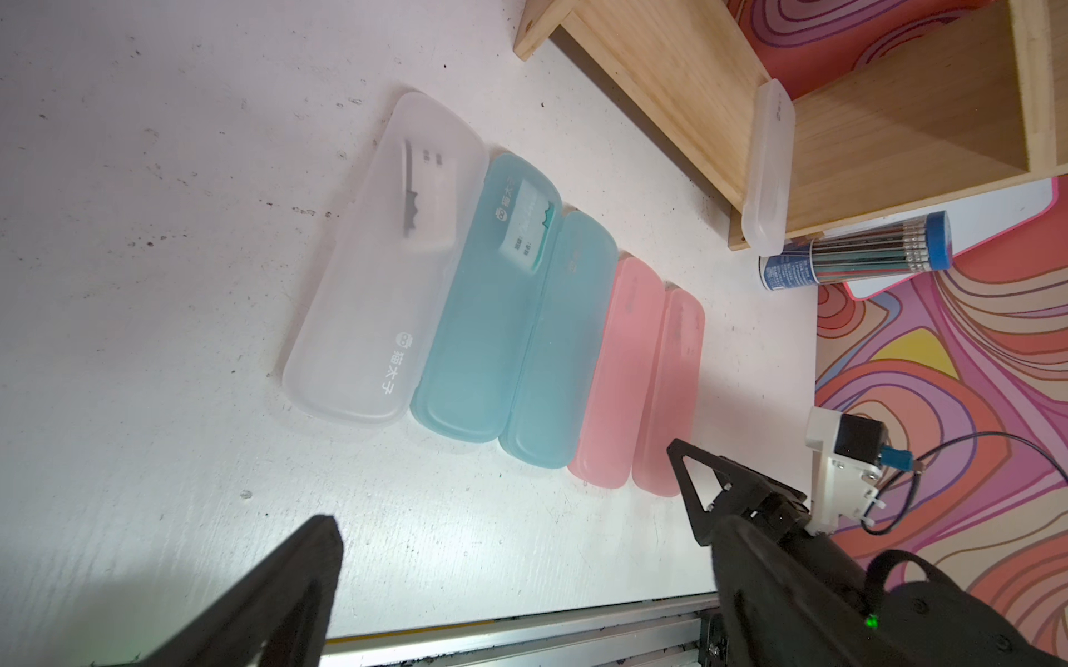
The longest measurement of the pink case at (613, 406) is around twenty-two centimetres.
